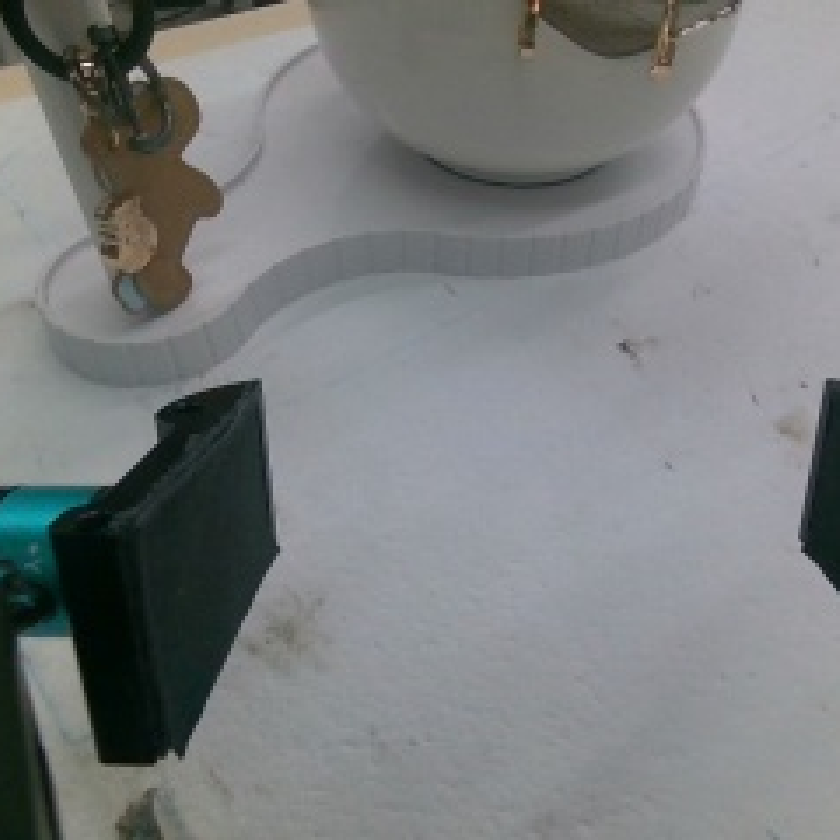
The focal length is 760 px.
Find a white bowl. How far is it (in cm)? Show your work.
Pixel: (516, 117)
Edges: (351, 91), (698, 91)
Size in the image = 698 - 351 = 347 px
Actual size: about 10.3 cm
Distance from the camera = focal length * actual size / size in the image = 760 * 10.3 / 347 = 22.6 cm
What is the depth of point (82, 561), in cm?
6.9
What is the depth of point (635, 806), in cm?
14.3
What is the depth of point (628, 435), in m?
0.20
